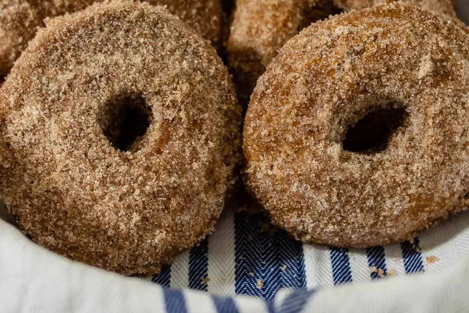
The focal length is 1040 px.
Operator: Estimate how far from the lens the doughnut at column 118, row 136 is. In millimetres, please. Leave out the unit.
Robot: 346
